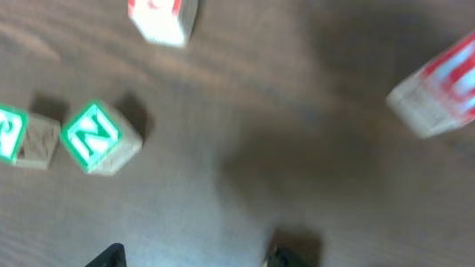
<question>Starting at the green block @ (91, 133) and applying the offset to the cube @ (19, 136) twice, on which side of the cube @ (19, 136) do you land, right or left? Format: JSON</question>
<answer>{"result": "left"}</answer>
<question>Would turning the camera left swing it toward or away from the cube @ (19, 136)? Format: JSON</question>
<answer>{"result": "toward"}</answer>
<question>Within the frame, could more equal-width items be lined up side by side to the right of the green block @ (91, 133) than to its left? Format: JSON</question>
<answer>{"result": "yes"}</answer>
